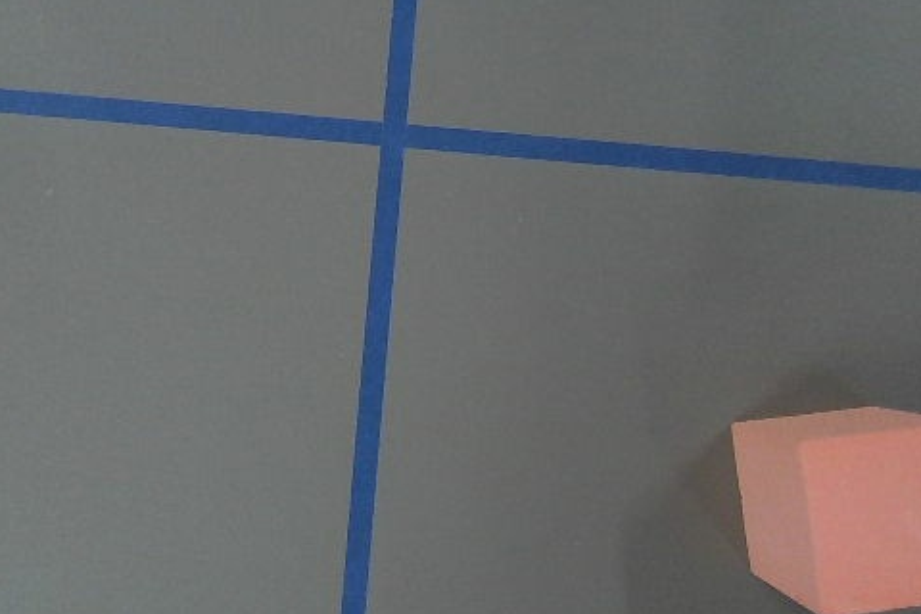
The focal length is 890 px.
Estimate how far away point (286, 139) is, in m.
0.368
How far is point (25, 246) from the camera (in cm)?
36.6
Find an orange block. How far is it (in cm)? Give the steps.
Location: (858, 495)
Endpoints: (848, 412), (874, 612)
Size in pixels = √((874 − 848)² + (612 − 412)²) = 202 px
Physical size ≈ 7.2 cm
Distance = focal length × physical size ÷ size in pixels = 890 × 7.2 ÷ 202 = 31.7 cm
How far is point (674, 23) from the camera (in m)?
0.372
